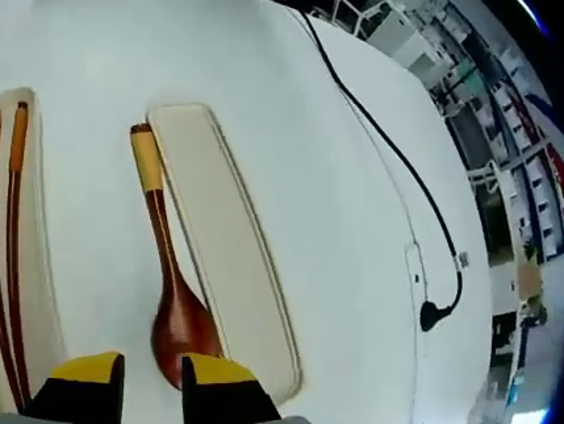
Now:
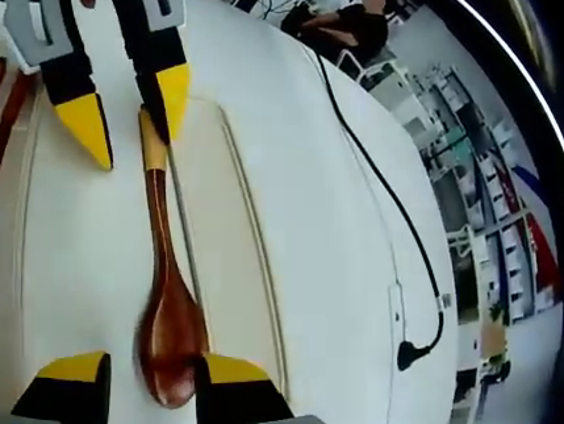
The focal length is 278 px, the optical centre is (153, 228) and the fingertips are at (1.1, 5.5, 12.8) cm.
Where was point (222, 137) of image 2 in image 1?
[214, 139]
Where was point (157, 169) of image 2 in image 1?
[155, 189]
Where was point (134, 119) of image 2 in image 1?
[128, 143]
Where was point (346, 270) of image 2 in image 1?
[354, 241]
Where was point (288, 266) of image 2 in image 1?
[291, 251]
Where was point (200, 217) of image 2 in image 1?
[200, 222]
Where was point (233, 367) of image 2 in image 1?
[219, 367]
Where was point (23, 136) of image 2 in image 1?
[31, 181]
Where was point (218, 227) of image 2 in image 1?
[218, 229]
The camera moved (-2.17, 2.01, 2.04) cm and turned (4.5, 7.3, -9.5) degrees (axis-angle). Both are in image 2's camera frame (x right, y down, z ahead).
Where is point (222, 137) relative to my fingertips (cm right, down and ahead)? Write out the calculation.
In image 1: (214, 139)
Lens distortion: small
Without the rotation = (214, 139) rotated by (-4.5, -7.3, 9.5) degrees = (188, 172)
Parallax in y = 172 - 137 = 35 px
Pixels from centre = 172 - 228 = -56 px
Depth = (focal length * move down - pixels from centre * move ahead) / parallax = (278 * 2.01 - (-56) * 2.04) / 35 = (558.78 - (-114.24)) / 35 = 673.02 / 35 = 19.2 cm
Right of the camera: about 5.1 cm
Down from the camera: about -6.7 cm
Offset = (right, down, depth) - fingertips = (5.1, -6.7, 19.2) - (1.1, 5.5, 12.8) = (4.0, -12.2, 6.4) cm
Would closing now pinch that exact spot? no
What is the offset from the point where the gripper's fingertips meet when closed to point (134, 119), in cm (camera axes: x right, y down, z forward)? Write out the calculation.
In image 1: (128, 143)
Lens distortion: too large to triangulate
Depth by eye: about 17.5 cm
Right of the camera: about -1.2 cm
Down from the camera: about -7.3 cm
Offset = (right, down, depth) - fingertips = (-1.2, -7.3, 17.5) - (1.1, 5.5, 12.8) = (-2.3, -12.8, 4.7) cm
Would closing now pinch that exact spot? no
